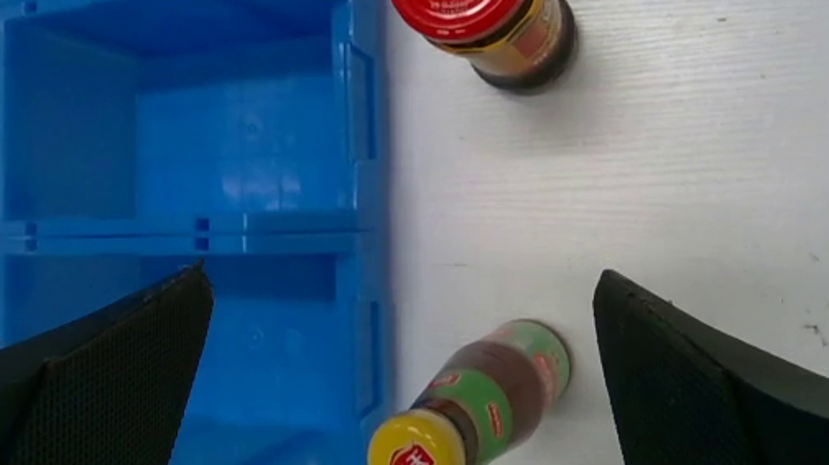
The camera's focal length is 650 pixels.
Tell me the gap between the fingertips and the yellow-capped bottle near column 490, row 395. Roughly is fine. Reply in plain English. Distance from the fingertips to the yellow-capped bottle near column 490, row 395: 13cm.
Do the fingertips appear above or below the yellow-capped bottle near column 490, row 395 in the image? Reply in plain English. The fingertips appear above the yellow-capped bottle near column 490, row 395 in the image.
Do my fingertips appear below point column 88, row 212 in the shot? Yes.
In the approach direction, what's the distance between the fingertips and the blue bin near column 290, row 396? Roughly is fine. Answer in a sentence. Moving straight along its axis, the tool tip reaches the level of the blue bin near column 290, row 396 after 10cm.
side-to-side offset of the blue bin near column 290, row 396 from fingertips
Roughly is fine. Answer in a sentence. The lateral offset of the blue bin near column 290, row 396 from the gripper fingertips is 9cm to the left.
